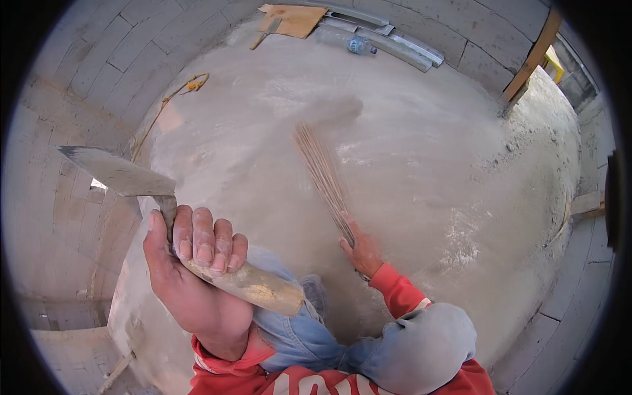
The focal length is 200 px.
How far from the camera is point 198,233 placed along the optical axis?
12.7 cm

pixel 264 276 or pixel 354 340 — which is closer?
pixel 264 276

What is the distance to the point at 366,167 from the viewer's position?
632mm

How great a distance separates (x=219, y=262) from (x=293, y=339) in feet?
0.656

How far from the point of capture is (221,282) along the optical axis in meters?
0.141

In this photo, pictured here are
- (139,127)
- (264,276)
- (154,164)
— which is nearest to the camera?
(264,276)

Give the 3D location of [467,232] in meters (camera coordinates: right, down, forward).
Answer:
(0.512, 0.103, 0.515)

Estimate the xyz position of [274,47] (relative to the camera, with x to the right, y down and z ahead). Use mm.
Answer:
(-201, -825, 843)

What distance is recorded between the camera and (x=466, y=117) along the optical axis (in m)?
0.567

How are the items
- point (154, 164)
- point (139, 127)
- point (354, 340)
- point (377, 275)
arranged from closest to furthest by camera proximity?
point (377, 275)
point (354, 340)
point (154, 164)
point (139, 127)

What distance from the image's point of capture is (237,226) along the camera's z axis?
0.718 metres

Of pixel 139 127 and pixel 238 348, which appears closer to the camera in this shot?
pixel 238 348

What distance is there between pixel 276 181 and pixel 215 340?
591mm

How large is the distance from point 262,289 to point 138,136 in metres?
1.701

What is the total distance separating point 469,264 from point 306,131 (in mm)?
699

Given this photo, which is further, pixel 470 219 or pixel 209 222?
pixel 470 219

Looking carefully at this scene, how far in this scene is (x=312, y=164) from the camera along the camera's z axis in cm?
57.9

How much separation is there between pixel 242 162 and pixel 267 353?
26.80 inches

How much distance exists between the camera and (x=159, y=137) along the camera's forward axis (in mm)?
957

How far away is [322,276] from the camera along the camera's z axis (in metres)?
0.609

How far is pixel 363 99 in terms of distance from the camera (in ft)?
2.218

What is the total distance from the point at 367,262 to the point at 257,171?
1.617ft

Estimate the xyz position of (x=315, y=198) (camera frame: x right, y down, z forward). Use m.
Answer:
(0.011, -0.007, 0.656)
